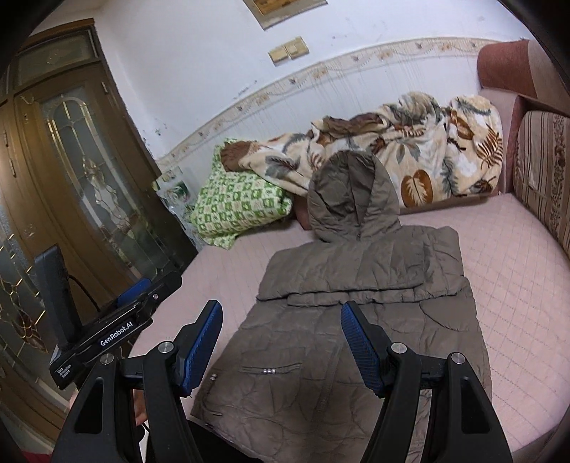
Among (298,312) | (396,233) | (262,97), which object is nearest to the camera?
(298,312)

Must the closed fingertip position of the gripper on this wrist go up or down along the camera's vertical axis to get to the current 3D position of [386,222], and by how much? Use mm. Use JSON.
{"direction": "up", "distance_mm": 100}

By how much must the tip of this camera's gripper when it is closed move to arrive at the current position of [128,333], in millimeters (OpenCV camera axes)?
(-121, 32, 2)

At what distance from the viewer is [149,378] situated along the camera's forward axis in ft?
0.177

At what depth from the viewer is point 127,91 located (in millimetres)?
922

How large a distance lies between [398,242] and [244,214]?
1.835ft

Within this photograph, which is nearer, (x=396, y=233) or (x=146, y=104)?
(x=396, y=233)

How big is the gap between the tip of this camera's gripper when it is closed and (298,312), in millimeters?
352

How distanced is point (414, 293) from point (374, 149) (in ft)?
1.589

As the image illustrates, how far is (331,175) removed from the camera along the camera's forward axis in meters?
0.615

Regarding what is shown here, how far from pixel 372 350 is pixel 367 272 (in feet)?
1.247

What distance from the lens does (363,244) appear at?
50.3cm

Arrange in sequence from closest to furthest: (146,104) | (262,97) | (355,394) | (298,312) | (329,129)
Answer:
(355,394)
(298,312)
(329,129)
(262,97)
(146,104)

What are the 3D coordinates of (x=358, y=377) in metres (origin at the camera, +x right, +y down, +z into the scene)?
(0.124, 0.211, 0.289)

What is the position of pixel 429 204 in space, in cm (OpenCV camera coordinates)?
(46.0, -12.8, 56.2)

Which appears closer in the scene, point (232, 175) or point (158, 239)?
point (232, 175)

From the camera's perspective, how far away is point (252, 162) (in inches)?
30.64

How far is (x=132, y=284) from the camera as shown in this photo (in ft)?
3.355

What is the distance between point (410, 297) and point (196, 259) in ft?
3.046

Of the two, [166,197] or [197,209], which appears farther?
[166,197]

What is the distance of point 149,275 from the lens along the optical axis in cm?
112.4

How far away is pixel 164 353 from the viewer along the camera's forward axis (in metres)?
0.068

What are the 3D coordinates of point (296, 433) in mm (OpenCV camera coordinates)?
(24, 292, 246)

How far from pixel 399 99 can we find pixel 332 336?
0.814 meters

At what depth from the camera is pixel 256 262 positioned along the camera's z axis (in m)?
0.772

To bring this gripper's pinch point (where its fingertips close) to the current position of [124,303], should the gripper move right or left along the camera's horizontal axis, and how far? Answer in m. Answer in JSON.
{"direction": "left", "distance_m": 0.193}

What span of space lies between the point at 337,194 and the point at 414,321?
43.0cm
